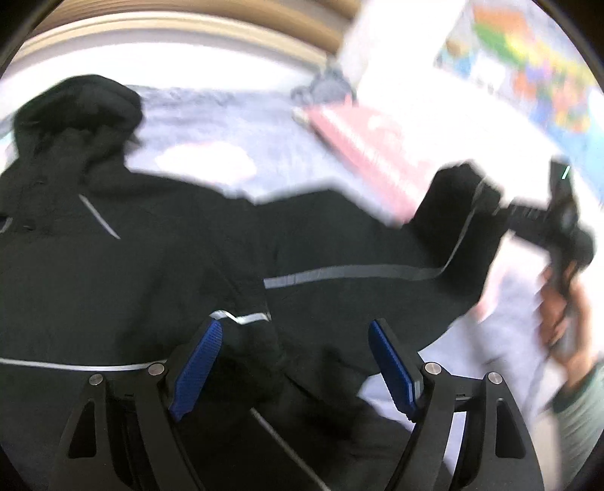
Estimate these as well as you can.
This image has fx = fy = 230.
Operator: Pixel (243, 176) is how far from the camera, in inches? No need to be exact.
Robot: That's 12 in.
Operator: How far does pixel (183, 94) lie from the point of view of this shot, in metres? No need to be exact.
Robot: 0.46 m, roughly.
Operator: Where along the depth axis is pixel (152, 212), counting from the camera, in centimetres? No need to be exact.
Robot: 18 cm from the camera.
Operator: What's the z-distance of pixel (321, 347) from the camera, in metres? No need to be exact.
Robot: Pixel (321, 347) sits about 0.16 m away.
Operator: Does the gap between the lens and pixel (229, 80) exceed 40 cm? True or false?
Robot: true
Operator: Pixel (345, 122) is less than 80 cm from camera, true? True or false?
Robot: true
